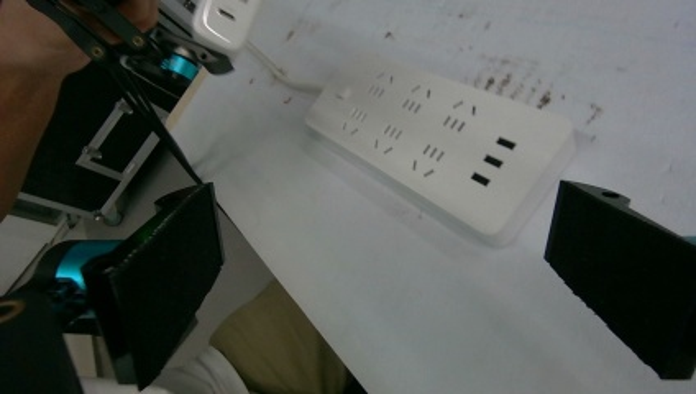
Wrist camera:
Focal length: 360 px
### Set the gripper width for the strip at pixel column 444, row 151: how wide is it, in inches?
around 3 in

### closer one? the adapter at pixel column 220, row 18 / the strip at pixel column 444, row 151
the adapter

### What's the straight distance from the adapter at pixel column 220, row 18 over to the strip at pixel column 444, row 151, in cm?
around 16 cm

